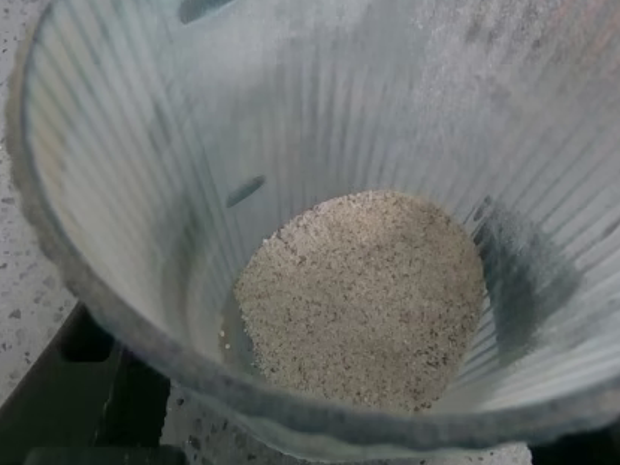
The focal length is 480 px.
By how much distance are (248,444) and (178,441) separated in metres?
0.021

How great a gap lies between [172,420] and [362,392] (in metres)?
0.058

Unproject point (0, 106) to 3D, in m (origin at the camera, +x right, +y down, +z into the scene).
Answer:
(-0.120, -0.049, 0.181)

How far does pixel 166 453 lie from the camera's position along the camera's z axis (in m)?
0.065

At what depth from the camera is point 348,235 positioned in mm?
168

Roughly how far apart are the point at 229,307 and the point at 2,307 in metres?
0.073

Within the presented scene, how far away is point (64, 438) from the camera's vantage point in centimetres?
6.8

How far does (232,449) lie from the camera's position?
0.139 metres

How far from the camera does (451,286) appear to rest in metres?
0.161

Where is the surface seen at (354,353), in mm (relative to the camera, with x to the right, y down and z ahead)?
(14, 38, 152)

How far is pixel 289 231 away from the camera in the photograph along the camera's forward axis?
0.168 m

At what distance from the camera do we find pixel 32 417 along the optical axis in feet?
0.229

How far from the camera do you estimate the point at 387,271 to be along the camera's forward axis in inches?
6.43

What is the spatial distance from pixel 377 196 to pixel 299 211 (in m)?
0.028

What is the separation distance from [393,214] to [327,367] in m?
0.058

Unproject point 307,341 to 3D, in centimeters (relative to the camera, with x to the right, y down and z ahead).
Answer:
(-0.1, 3.5, 15.3)

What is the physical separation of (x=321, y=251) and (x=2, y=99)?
0.138m

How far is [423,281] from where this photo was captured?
162 millimetres
